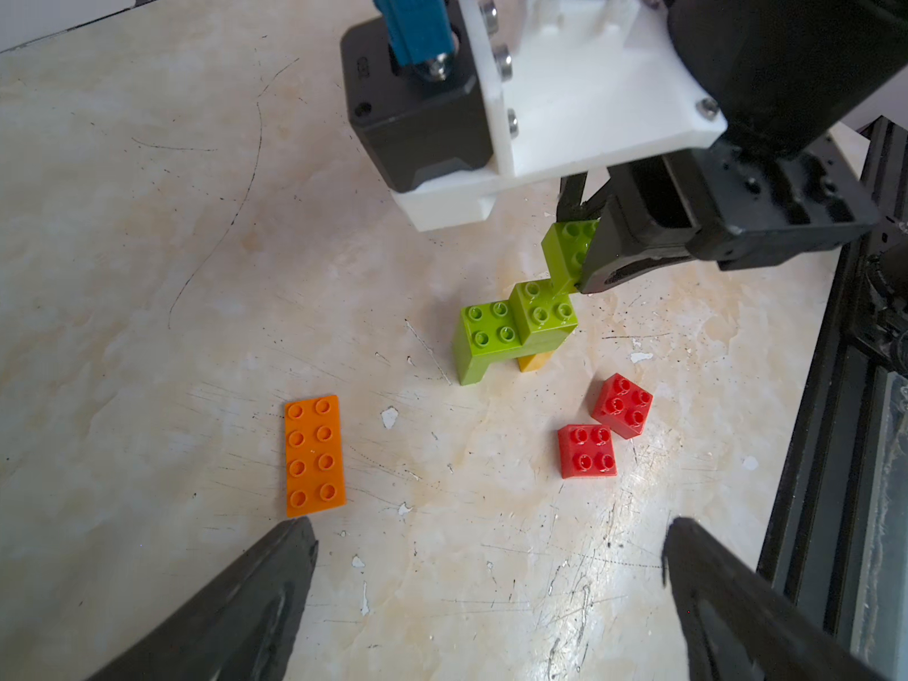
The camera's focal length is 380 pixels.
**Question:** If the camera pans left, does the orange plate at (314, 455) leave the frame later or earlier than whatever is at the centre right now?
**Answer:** Later.

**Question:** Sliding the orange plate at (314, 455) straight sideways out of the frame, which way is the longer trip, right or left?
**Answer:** Right.

